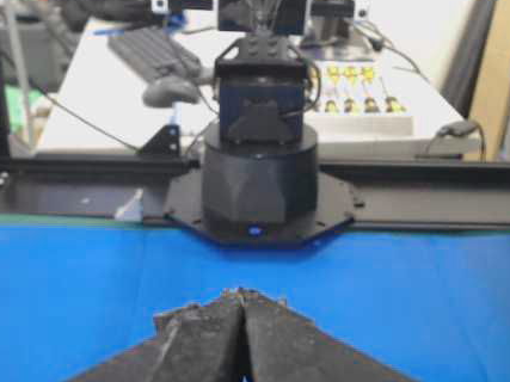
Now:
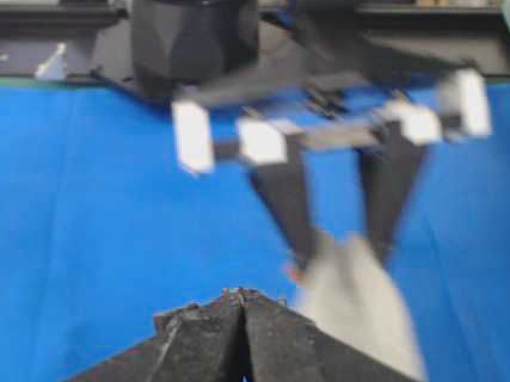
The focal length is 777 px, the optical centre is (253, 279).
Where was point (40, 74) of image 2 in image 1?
[118, 216]
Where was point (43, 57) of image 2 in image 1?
[122, 201]
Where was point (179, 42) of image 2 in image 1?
[245, 190]
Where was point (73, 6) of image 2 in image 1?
[149, 157]
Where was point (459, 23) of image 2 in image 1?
[504, 177]
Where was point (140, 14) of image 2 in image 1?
[210, 165]
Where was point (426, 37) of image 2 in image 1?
[473, 189]
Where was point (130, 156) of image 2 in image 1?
[197, 290]
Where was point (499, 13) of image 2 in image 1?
out of view
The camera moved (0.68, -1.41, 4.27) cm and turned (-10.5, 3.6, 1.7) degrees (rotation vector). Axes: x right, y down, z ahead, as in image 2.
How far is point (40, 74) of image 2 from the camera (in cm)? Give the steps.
Match in image 1: (118, 216)
Lens distortion: small
With the camera's turn undone = (118, 216) rotated by (10.5, -3.6, -1.7) degrees = (58, 72)
Shift in x = 58 − 40 = 18 px
Pixels from centre = 58 − 253 = -195 px
Depth = (focal length × move right − pixels from centre × move ahead) / shift = (777 × 0.68 − (-195) × 4.27) / 18 = (528.36 − (-832.65)) / 18 = 1361.01 / 18 = 75.6 cm
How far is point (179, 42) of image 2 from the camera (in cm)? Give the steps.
Match in image 1: (245, 190)
Lens distortion: small
With the camera's turn undone = (245, 190) rotated by (10.5, -3.6, -1.7) degrees = (190, 41)
Shift in x = 190 − 179 = 11 px
Pixels from centre = 190 − 253 = -63 px
Depth = (focal length × move right − pixels from centre × move ahead) / shift = (777 × 0.68 − (-63) × 4.27) / 11 = (528.36 − (-269.01)) / 11 = 797.37 / 11 = 72.5 cm
